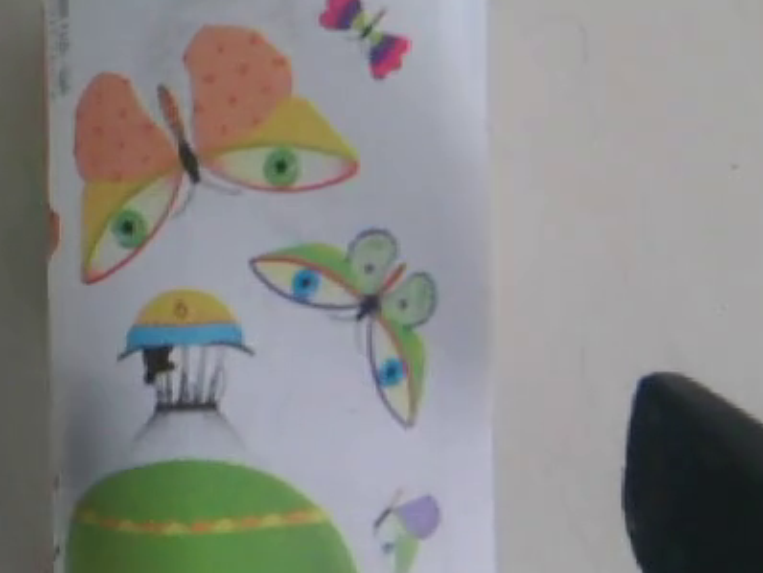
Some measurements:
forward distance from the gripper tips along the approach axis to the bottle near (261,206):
0.2 inches.
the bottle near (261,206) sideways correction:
0.2 inches left.
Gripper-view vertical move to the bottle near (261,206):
Up.
